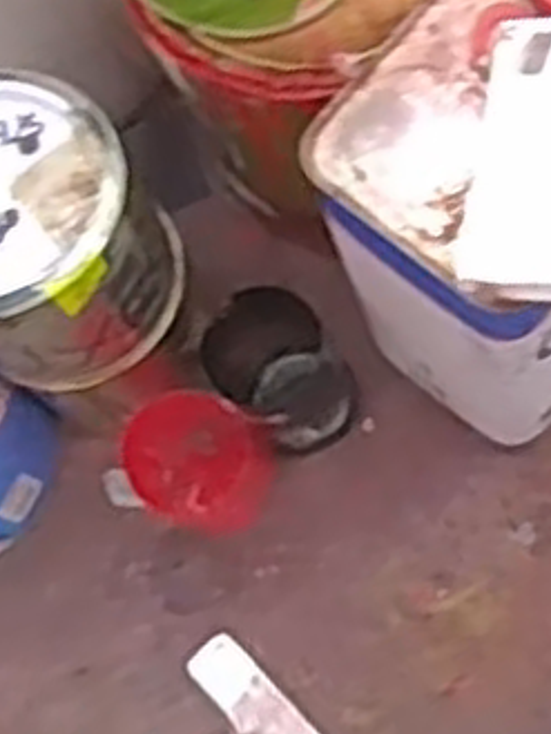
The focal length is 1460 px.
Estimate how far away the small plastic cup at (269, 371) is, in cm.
67.3
